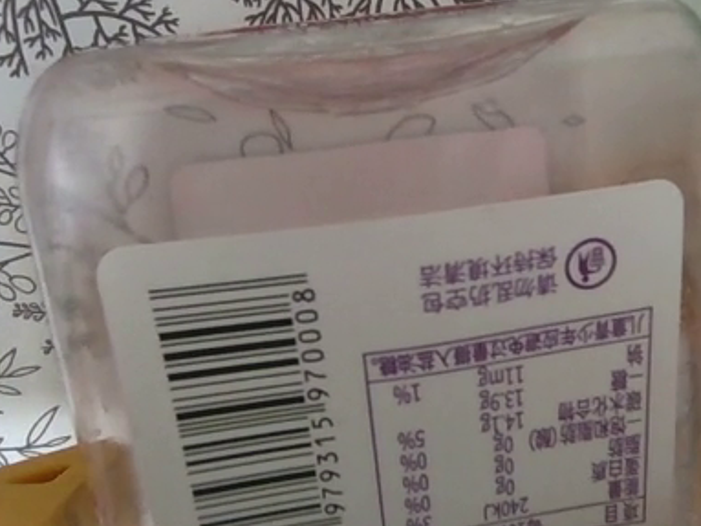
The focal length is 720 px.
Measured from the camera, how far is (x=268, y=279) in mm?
65

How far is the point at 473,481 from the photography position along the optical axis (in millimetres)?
72

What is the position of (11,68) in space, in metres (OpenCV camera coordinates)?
(-0.044, -0.025, 0.095)

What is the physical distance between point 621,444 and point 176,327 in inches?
1.79

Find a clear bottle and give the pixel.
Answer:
(377, 222)

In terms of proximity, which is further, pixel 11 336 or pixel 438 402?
pixel 11 336

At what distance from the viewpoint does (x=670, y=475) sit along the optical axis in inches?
3.00

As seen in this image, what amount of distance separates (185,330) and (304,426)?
0.56 inches

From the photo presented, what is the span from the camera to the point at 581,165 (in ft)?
0.21

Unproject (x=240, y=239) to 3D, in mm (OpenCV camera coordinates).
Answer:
(-9, -2, 64)

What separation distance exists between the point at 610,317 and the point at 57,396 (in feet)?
0.27

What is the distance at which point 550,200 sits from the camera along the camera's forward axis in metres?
0.06

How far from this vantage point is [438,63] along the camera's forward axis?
0.06 meters

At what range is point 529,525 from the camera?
7.5 cm

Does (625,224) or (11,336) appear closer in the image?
(625,224)

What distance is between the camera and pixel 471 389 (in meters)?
0.07

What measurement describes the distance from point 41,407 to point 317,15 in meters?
0.07
